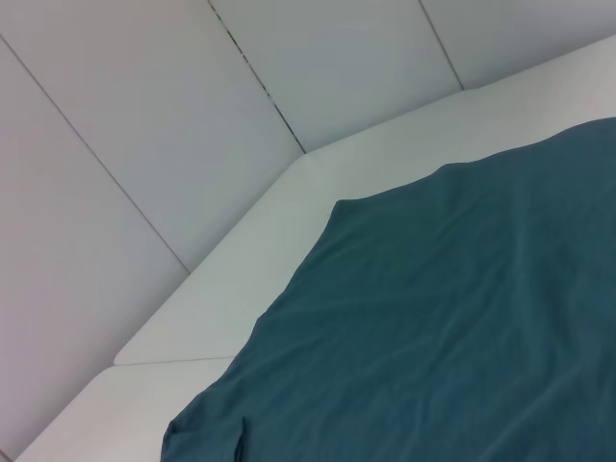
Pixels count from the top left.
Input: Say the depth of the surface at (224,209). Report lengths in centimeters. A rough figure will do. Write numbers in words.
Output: One hundred twelve centimetres
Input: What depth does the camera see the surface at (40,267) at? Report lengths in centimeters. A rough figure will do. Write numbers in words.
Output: Eighty-seven centimetres
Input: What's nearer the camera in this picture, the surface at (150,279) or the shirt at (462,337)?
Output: The shirt at (462,337)
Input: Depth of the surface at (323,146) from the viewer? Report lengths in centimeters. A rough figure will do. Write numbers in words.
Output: One hundred twenty-one centimetres
